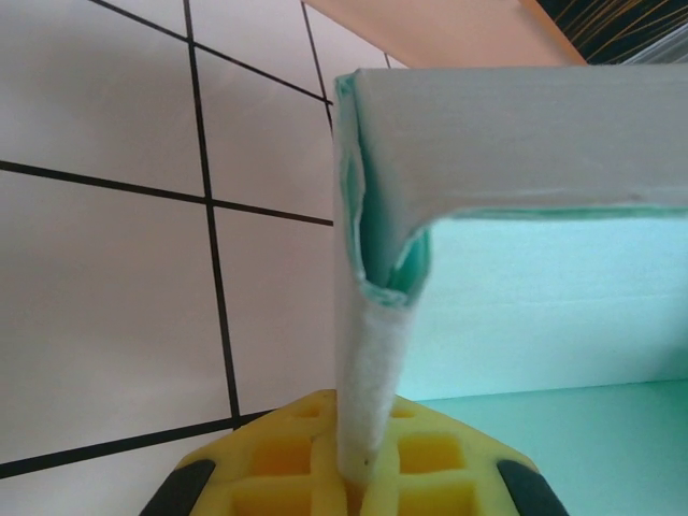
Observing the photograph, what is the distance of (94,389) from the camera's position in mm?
142

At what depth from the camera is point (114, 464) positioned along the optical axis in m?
0.138

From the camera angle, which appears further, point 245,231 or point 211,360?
point 245,231

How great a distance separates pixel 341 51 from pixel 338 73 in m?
0.031

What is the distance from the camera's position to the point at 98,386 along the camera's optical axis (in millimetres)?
143

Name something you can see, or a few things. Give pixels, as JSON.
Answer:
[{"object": "paper box", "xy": [516, 141]}]

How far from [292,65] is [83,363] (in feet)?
0.760

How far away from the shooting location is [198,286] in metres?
0.182

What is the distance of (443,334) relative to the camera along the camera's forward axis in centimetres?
11.8

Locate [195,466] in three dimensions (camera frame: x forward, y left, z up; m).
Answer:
(0.062, 0.022, -0.030)

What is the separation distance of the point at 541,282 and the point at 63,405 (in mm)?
149

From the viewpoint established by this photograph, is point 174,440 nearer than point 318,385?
Yes

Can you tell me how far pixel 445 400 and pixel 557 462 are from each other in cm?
3.7

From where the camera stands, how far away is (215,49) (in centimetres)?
24.4

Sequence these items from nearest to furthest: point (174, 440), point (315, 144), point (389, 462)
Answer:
point (389, 462)
point (174, 440)
point (315, 144)

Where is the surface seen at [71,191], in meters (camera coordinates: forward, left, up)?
(0.161, 0.103, 0.026)

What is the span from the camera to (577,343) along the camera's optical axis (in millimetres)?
132

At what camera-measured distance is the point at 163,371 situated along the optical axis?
0.159 m
